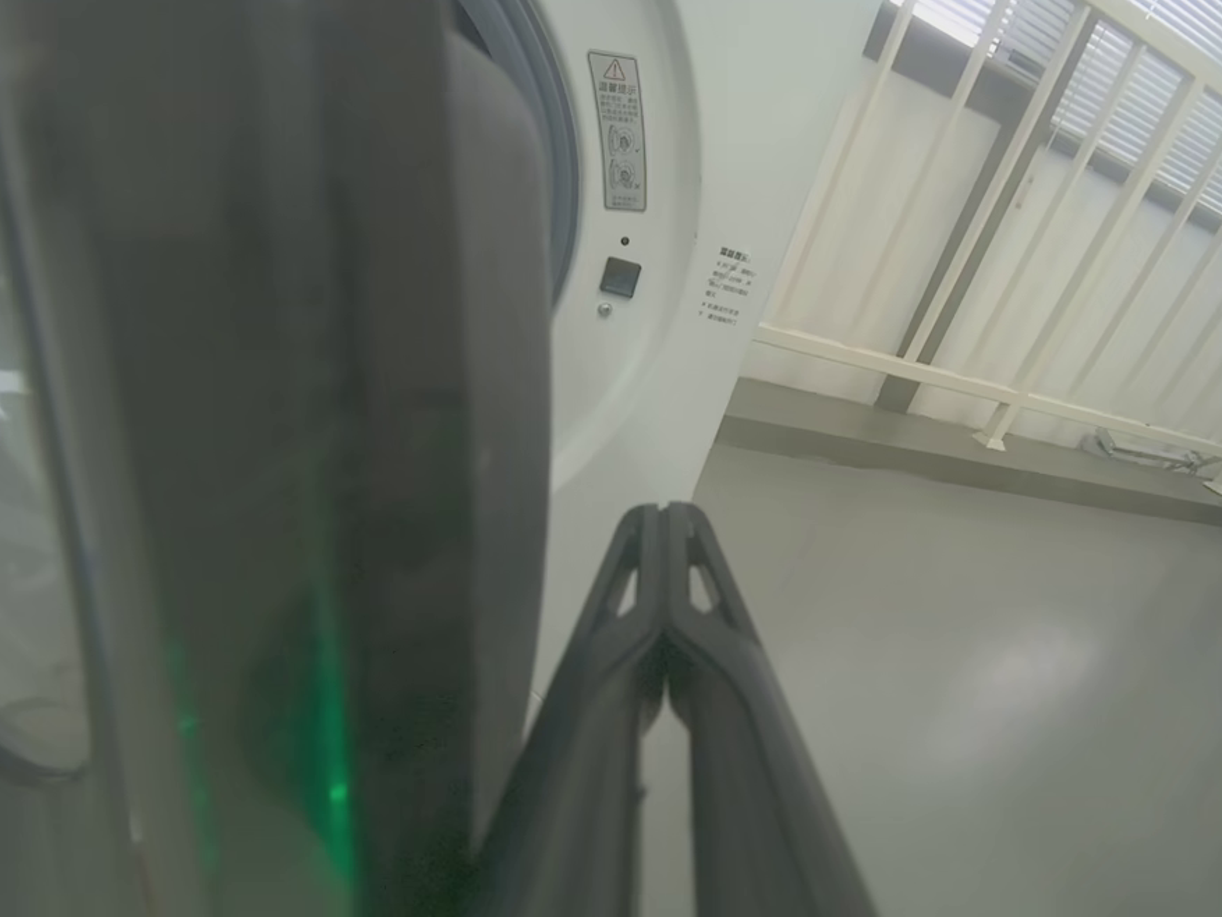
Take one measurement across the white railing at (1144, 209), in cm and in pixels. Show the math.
Real size: about 90.3 cm
Opposite edges: (1048, 414), (1214, 63)
Apparent size = sqrt((1214 - 1048)^2 + (414 - 63)^2) = 388 px
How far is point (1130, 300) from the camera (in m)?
1.890
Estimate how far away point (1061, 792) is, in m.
0.854
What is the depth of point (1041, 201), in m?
1.641
